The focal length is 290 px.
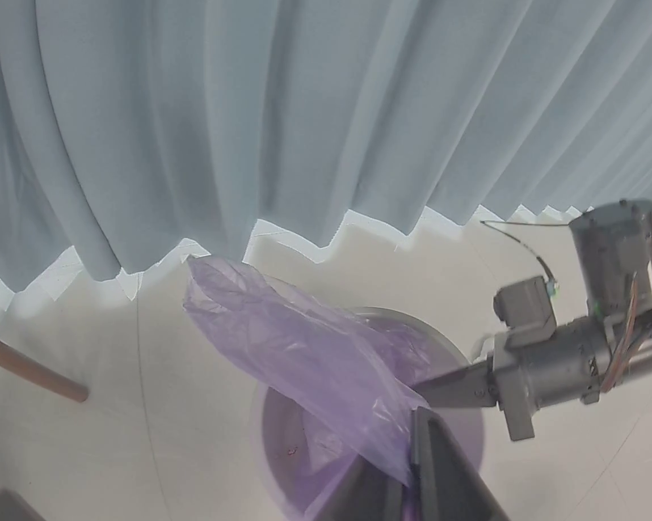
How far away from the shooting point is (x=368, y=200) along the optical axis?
2.186 ft

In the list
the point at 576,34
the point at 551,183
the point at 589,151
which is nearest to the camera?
the point at 576,34

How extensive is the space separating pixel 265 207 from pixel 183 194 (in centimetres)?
17.3

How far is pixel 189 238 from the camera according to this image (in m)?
0.58

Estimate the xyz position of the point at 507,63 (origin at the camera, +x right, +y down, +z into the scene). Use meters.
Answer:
(0.324, -0.387, 0.422)

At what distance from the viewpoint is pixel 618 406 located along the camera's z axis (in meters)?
0.47

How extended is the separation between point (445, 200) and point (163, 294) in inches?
26.24

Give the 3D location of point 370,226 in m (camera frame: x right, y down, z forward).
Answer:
(0.108, -0.084, 0.716)

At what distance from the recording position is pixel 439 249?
0.71m

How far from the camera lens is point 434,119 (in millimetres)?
469

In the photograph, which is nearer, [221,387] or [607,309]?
[607,309]

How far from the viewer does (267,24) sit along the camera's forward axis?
1.106 ft

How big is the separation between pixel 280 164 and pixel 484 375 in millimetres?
468

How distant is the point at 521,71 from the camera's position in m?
0.42

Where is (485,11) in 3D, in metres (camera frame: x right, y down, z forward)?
(0.212, -0.379, 0.310)

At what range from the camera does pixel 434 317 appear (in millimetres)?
591

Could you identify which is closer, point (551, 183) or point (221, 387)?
point (221, 387)

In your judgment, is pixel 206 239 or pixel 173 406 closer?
pixel 173 406

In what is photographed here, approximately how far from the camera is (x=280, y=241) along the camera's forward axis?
65.6 cm

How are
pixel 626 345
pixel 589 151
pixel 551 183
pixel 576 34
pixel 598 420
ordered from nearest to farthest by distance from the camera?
1. pixel 626 345
2. pixel 576 34
3. pixel 598 420
4. pixel 589 151
5. pixel 551 183

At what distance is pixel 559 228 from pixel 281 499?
1196mm

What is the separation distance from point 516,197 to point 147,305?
0.94 metres

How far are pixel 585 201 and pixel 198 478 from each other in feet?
4.94
